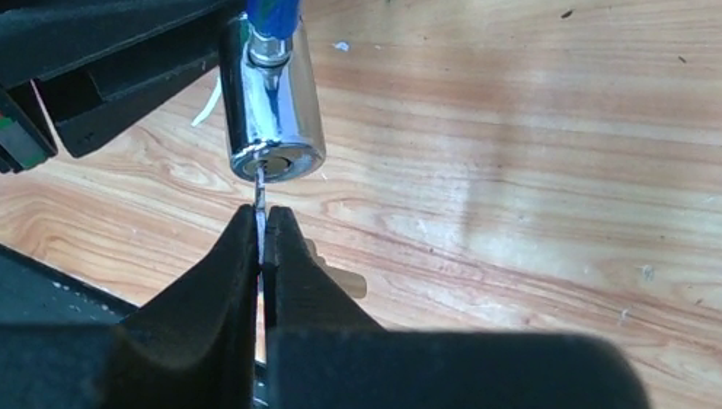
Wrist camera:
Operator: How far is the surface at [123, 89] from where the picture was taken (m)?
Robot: 0.171 m
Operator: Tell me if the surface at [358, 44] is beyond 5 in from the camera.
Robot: yes
